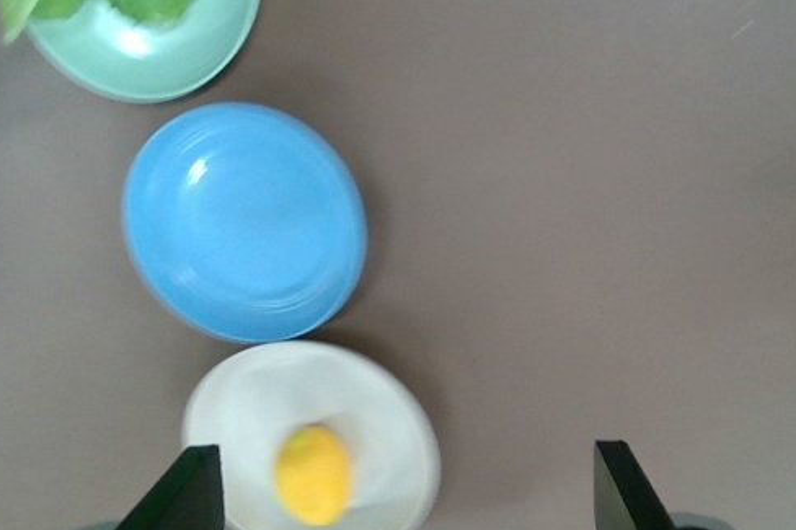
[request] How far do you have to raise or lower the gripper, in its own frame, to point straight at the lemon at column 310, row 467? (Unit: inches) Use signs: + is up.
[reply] -6.9
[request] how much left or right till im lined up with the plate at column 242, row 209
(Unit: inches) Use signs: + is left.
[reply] 6.1
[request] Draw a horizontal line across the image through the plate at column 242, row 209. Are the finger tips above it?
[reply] no
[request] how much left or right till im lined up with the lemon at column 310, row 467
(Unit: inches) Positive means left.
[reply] 3.9
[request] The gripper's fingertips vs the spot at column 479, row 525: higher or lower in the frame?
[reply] higher
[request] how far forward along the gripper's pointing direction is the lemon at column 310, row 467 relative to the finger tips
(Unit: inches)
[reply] 12.9
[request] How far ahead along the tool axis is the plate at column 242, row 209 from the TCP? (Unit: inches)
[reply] 13.9
